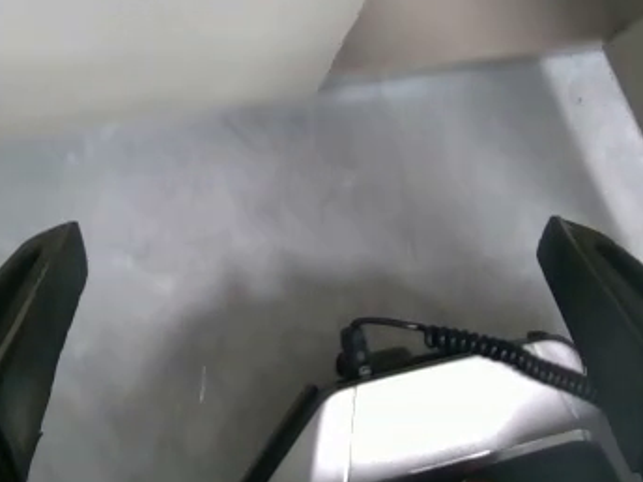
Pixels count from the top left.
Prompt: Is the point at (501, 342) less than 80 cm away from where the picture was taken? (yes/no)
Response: yes

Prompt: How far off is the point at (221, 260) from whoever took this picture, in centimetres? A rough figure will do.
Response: approx. 76 cm

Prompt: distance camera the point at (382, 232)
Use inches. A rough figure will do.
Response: approx. 32 in

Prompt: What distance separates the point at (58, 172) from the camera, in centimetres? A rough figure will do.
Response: approx. 72 cm

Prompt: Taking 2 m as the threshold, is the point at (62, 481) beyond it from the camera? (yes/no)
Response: no

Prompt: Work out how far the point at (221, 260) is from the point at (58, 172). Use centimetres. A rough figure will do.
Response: approx. 22 cm

